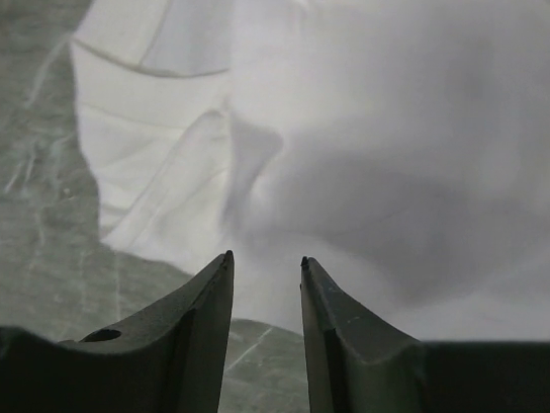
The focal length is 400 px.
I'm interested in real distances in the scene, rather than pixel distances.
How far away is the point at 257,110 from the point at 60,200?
12.2 centimetres

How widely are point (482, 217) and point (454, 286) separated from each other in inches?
1.46

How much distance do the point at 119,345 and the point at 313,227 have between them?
12.9cm

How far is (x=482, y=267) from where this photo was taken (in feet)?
0.565

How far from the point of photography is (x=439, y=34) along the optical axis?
142mm

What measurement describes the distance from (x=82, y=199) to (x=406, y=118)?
165 mm

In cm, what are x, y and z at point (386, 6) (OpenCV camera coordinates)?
(4.0, -7.2, 14.2)

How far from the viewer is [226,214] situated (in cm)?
19.2

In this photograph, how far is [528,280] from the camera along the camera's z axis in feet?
0.556

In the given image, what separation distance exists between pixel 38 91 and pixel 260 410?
219mm

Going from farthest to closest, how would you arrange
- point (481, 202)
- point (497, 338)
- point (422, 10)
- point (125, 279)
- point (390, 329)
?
point (125, 279) → point (497, 338) → point (481, 202) → point (422, 10) → point (390, 329)

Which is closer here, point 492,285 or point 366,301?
point 492,285

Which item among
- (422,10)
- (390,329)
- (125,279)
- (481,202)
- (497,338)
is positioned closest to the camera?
(390,329)

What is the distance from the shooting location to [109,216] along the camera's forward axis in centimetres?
21.0

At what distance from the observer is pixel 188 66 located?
0.548 ft

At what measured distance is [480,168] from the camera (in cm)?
15.5

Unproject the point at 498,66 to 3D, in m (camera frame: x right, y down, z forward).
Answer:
(0.081, -0.051, 0.142)

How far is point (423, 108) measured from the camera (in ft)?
0.502

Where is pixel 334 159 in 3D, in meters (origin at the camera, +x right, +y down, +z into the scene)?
(0.025, -0.020, 0.170)

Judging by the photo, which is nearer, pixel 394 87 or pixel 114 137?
pixel 394 87

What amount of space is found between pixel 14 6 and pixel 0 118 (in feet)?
0.182

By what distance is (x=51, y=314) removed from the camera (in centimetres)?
25.3

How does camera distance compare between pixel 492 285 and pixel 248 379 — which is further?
pixel 248 379
